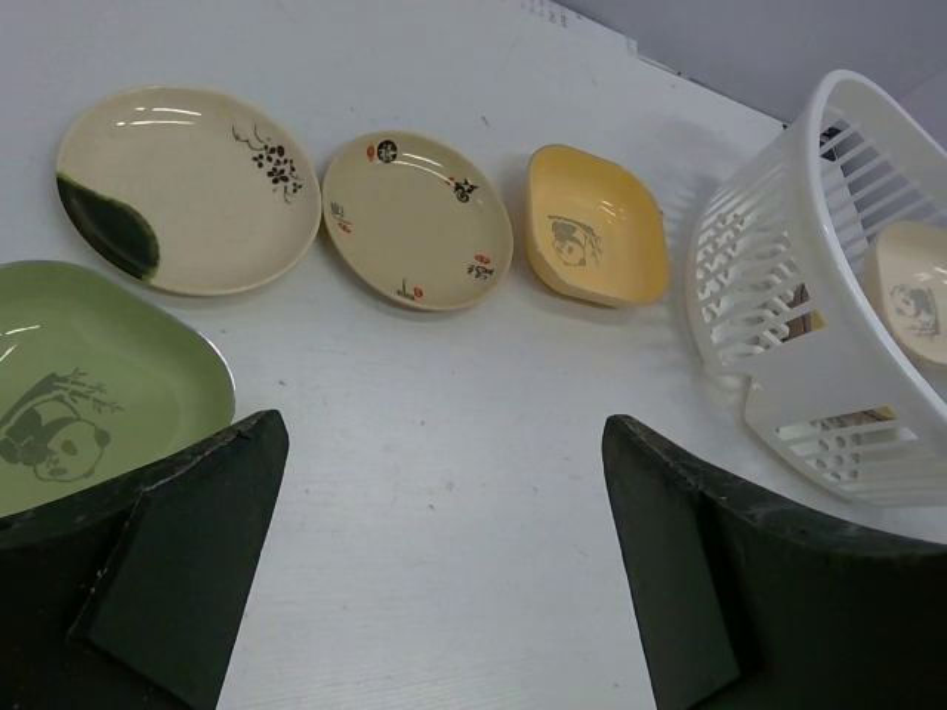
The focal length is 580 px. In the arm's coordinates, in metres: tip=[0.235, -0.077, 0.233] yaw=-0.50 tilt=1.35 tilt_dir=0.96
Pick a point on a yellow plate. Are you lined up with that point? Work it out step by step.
Yellow plate: at (597, 250)
Spot straight below the gripper: (275, 535)
Error right in the picture ≈ 0.242 m
Error up in the picture ≈ 0.264 m
Picture right, in the arm's axes = (cos(yaw), sin(yaw)) = (cos(-0.50), sin(-0.50)) = (0.878, -0.479)
Picture up, in the arm's axes = (-sin(yaw), cos(yaw)) = (0.479, 0.878)
Move = error right × picture right + error up × picture up = 0.242 × (0.878, -0.479) + 0.264 × (0.479, 0.878) = (0.339, 0.116) m
Target = tip + move = (0.235, -0.077) + (0.339, 0.116) = (0.574, 0.039) m
Length of the move = √(0.339² + 0.116²) = 0.358 m
Lined up (within 0.02 m)? 0.358 ≥ 0.02, so no
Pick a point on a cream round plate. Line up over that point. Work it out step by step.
Cream round plate: at (182, 184)
Spot straight below the gripper: (275, 535)
Error right in the picture ≈ -0.090 m
Error up in the picture ≈ 0.209 m
Picture right, in the arm's axes = (cos(yaw), sin(yaw)) = (cos(-0.50), sin(-0.50)) = (0.878, -0.479)
Picture up, in the arm's axes = (-sin(yaw), cos(yaw)) = (0.479, 0.878)
Move = error right × picture right + error up × picture up = -0.090 × (0.878, -0.479) + 0.209 × (0.479, 0.878) = (0.021, 0.227) m
Target = tip + move = (0.235, -0.077) + (0.021, 0.227) = (0.256, 0.150) m
Length of the move = √(0.021² + 0.227²) = 0.228 m
Lined up before moving (within 0.02 m)? 0.228 ≥ 0.02, so no
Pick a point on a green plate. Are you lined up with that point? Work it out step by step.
Green plate: at (110, 385)
Spot straight below the gripper: (275, 535)
Error right in the picture ≈ -0.099 m
Error up in the picture ≈ 0.071 m
Picture right, in the arm's axes = (cos(yaw), sin(yaw)) = (cos(-0.50), sin(-0.50)) = (0.878, -0.479)
Picture up, in the arm's axes = (-sin(yaw), cos(yaw)) = (0.479, 0.878)
Move = error right × picture right + error up × picture up = -0.099 × (0.878, -0.479) + 0.071 × (0.479, 0.878) = (-0.053, 0.110) m
Target = tip + move = (0.235, -0.077) + (-0.053, 0.110) = (0.182, 0.033) m
Length of the move = √((-0.053)² + 0.110²) = 0.122 m
Lined up (within 0.02 m)? 0.122 ≥ 0.02, so no
